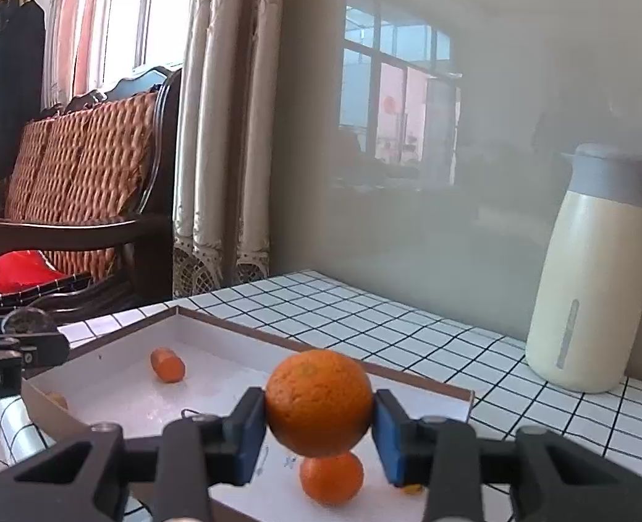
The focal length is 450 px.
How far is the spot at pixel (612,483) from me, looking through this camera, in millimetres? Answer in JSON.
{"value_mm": 62}
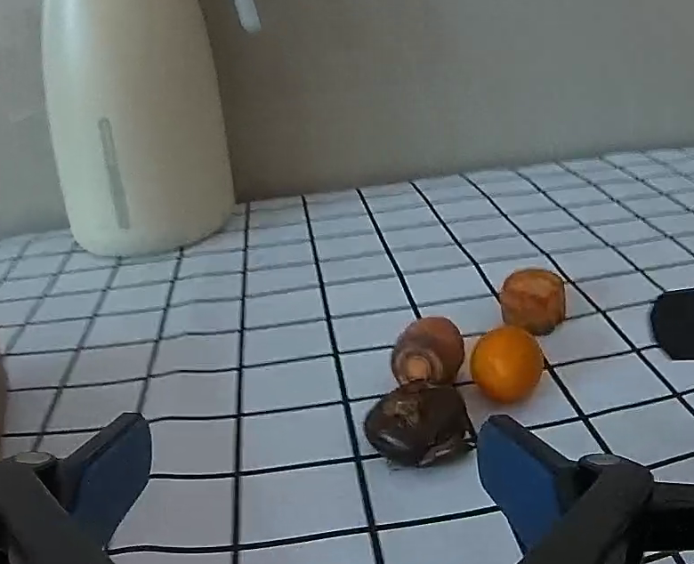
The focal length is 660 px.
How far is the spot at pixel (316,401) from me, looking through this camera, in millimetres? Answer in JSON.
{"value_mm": 292}
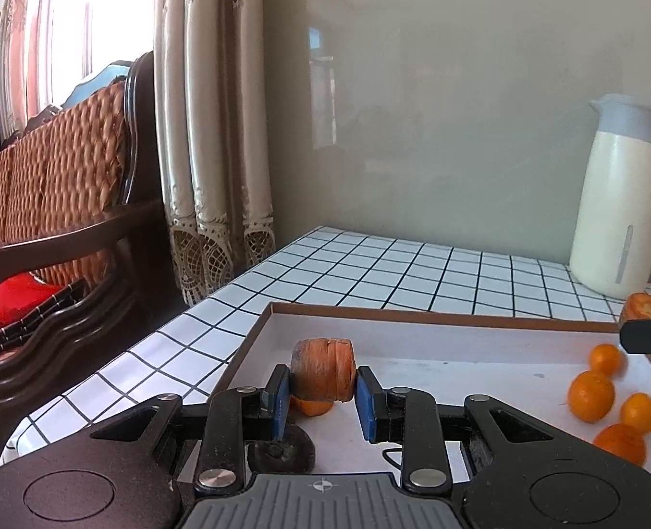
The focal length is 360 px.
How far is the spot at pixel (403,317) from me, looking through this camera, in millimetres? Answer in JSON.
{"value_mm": 274}
